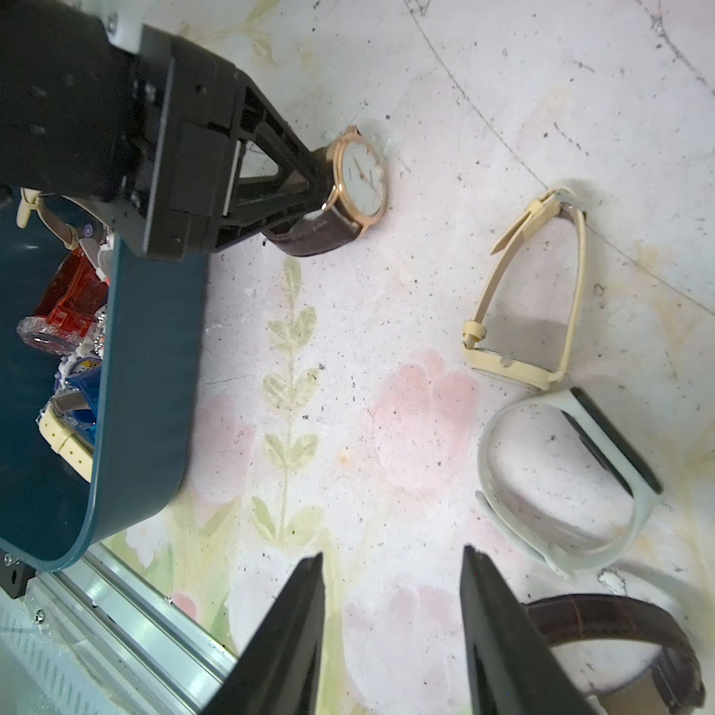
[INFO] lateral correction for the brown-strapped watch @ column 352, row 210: 19 millimeters left
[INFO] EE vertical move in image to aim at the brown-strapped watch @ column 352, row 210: Up
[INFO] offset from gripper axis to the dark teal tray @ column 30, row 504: 224 millimeters left, 104 millimeters down
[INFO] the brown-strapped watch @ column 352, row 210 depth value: 194 millimeters
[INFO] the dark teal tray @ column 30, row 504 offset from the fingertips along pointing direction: 118 millimeters
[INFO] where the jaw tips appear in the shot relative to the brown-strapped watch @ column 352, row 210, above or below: Below
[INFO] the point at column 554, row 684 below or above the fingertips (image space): Below
